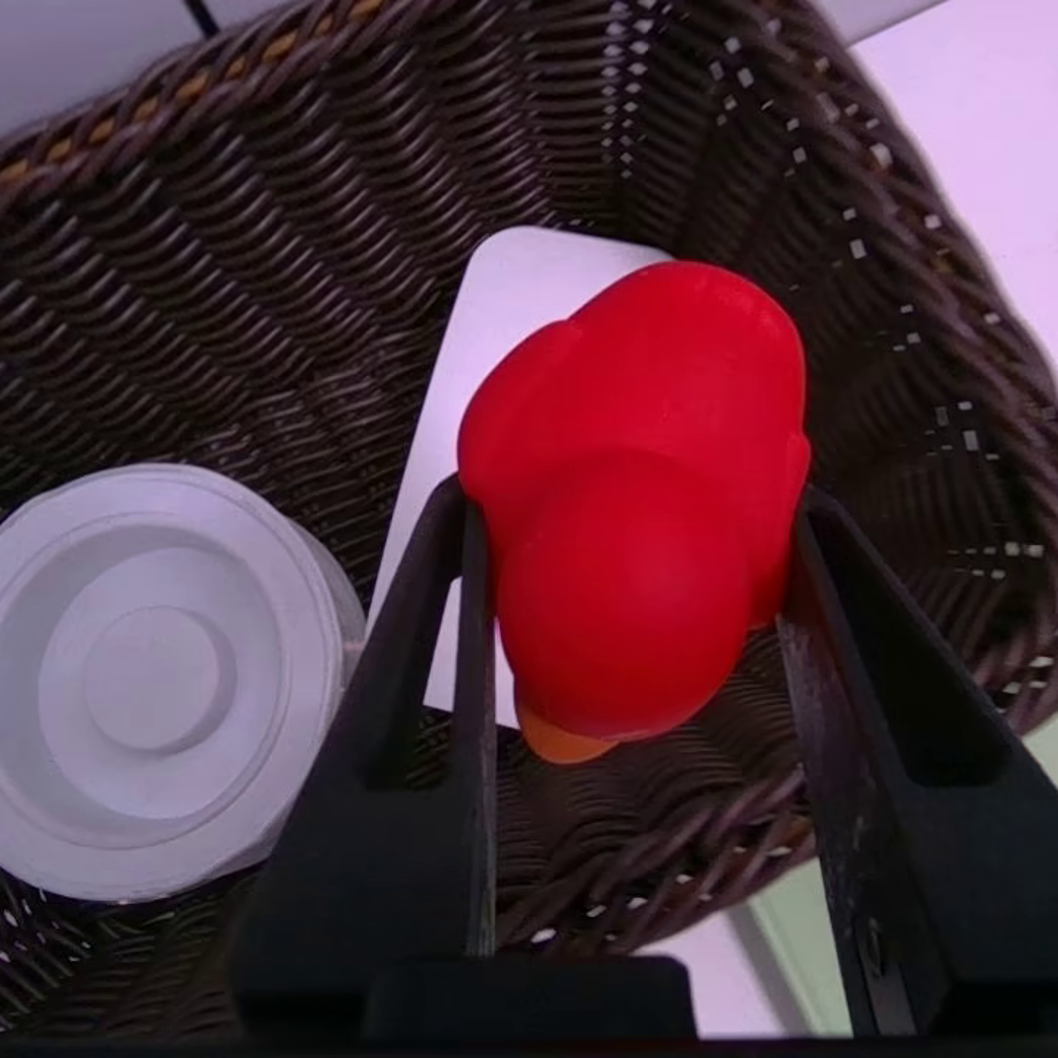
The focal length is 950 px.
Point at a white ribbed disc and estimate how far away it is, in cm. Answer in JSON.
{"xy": [141, 681], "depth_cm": 24.4}
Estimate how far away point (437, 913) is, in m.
0.07
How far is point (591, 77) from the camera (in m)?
0.23
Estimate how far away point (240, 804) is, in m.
0.22
